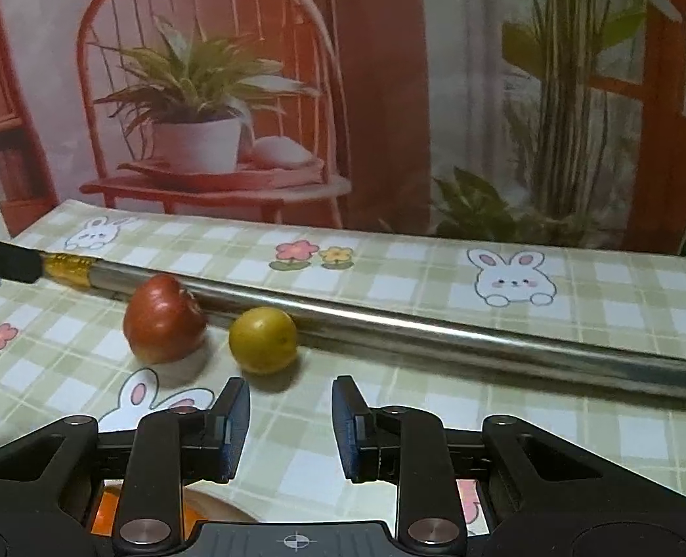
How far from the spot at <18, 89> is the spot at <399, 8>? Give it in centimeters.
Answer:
64.6 centimeters
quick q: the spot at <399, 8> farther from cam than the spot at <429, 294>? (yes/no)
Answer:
Yes
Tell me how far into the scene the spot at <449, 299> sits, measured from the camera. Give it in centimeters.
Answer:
40.0 centimeters
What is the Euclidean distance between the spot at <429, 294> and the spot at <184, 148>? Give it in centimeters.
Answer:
47.4 centimeters
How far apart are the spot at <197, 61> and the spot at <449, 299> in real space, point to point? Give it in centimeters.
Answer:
47.6 centimeters
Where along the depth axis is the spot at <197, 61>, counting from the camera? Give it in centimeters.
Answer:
61.0 centimeters
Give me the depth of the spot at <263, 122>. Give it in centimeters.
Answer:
65.3 centimeters
